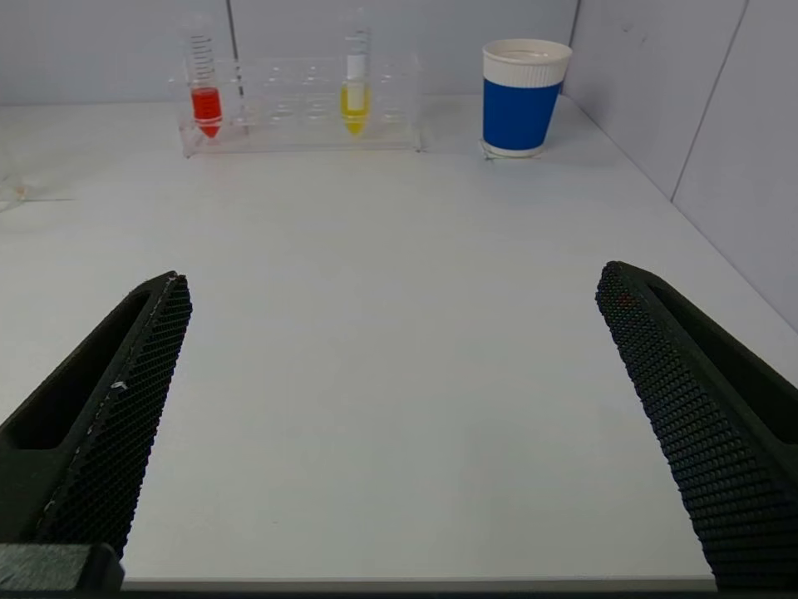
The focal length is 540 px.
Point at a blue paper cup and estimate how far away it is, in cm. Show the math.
Position in the image: (527, 63)
Edge pixels: (526, 157), (527, 39)
Size in the image = √((527 − 526)² + (157 − 39)²) = 118 px
True size ≈ 10.9 cm
Depth = focal length × true size / size in the image = 540 × 10.9 / 118 = 49.9 cm
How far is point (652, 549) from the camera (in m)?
0.216
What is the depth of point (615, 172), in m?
0.487
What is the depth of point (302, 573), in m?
0.213
